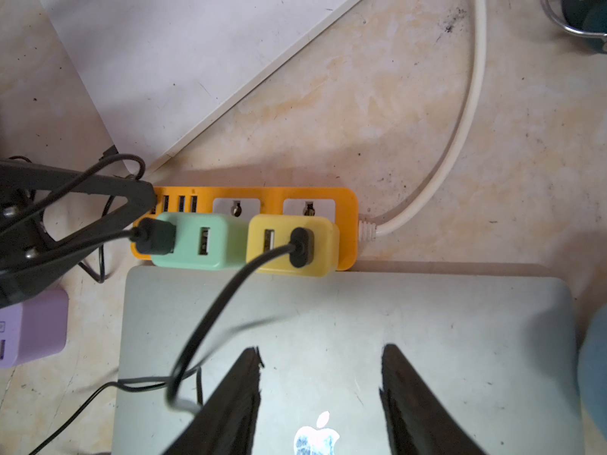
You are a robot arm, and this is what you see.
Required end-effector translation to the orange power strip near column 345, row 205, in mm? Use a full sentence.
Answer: Getting the fingertips onto the orange power strip near column 345, row 205 requires moving 17 mm to the right, 25 mm up and 87 mm forward.
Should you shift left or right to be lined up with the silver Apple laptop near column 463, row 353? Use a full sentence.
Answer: To bring the tool in line with the silver Apple laptop near column 463, row 353, nudge it right.
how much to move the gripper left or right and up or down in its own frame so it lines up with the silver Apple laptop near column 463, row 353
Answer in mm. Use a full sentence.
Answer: The in-plane displacement from the gripper axis to the silver Apple laptop near column 463, row 353 amounts to 88 mm to the right and 47 mm down.
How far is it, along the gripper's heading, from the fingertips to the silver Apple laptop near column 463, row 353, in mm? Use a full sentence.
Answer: In the gripper's forward direction, the gap from the tips to the silver Apple laptop near column 463, row 353 measures 44 mm.
